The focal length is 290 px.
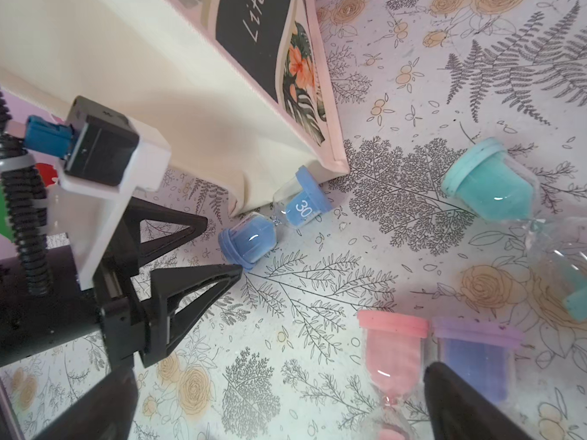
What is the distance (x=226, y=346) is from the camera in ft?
0.882

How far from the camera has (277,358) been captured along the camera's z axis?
0.806 feet

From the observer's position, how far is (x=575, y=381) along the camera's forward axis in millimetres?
170

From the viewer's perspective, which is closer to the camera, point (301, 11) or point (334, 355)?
point (334, 355)

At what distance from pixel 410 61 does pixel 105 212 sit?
0.937 feet

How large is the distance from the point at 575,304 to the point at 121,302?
0.795 feet

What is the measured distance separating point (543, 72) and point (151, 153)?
28.3cm

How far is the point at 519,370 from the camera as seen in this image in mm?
181

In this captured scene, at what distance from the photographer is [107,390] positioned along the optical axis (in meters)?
0.080

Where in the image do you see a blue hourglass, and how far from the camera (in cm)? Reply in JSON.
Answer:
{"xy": [272, 228], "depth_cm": 26.4}

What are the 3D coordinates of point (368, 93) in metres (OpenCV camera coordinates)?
(0.073, -0.117, 0.294)

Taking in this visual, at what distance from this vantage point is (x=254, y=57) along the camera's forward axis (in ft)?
0.673

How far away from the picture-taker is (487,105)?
0.240 meters

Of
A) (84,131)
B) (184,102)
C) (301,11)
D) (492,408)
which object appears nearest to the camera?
(492,408)

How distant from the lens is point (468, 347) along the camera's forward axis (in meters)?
0.164

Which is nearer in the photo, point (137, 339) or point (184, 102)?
point (137, 339)

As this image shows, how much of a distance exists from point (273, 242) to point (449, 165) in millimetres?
156

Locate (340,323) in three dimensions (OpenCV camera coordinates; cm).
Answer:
(3.6, 7.5, 23.3)
